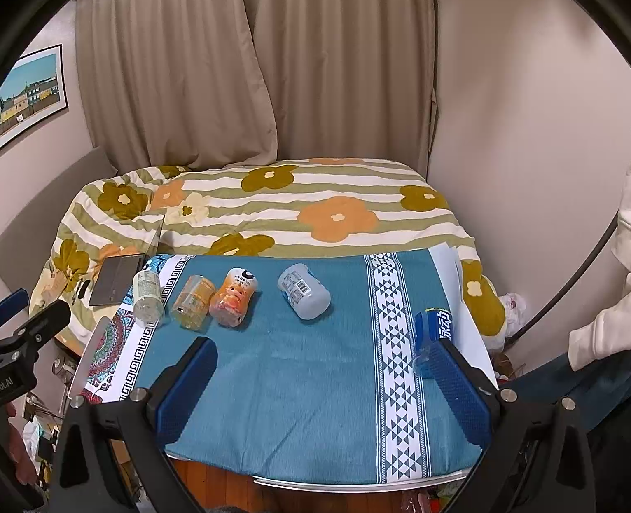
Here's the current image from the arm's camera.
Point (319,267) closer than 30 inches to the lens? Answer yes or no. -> Yes.
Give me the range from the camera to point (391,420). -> Its depth is about 10.8 inches.
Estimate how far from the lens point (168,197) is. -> I'd say 45.3 inches.
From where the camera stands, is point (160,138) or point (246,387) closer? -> Point (246,387) is closer to the camera.
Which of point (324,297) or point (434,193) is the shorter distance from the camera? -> Point (324,297) sits closer.
